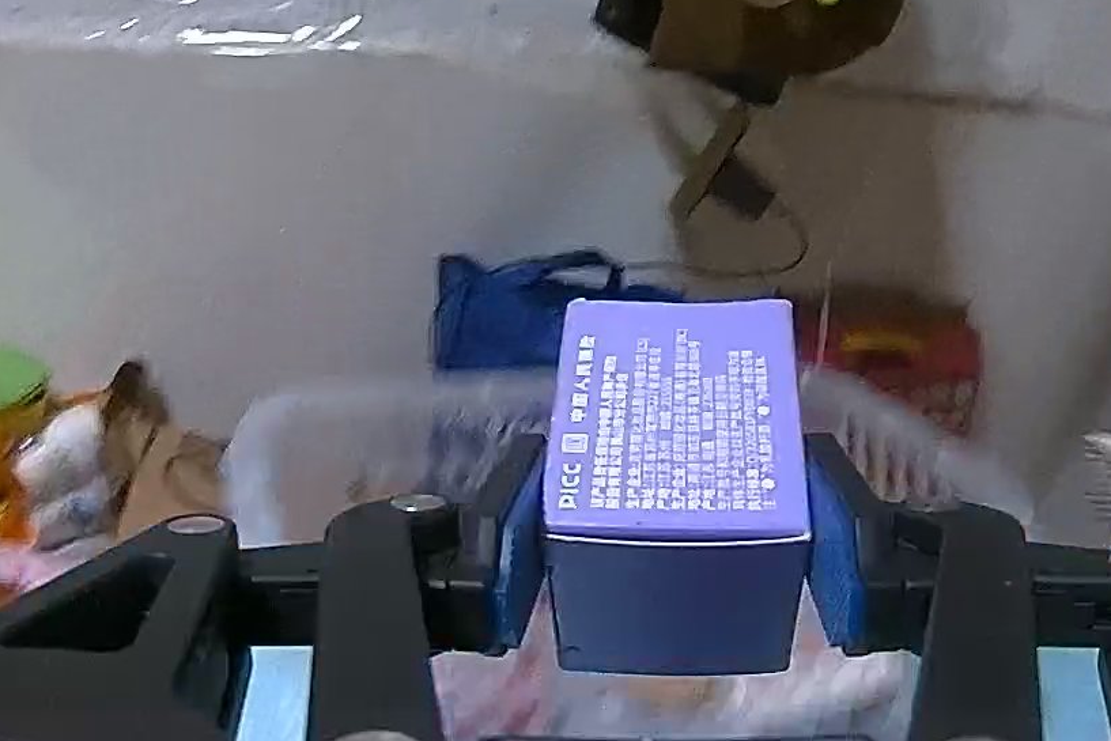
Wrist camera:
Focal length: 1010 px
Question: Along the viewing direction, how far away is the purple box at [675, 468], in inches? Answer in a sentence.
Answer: Looking through the camera, the purple box at [675, 468] is about 5.0 in away.

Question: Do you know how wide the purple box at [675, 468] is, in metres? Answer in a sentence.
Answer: The purple box at [675, 468] is roughly 0.033 m across.

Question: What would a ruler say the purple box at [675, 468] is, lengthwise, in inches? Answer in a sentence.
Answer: In the real world, the longest dimension of the purple box at [675, 468] is about 2.1 in.

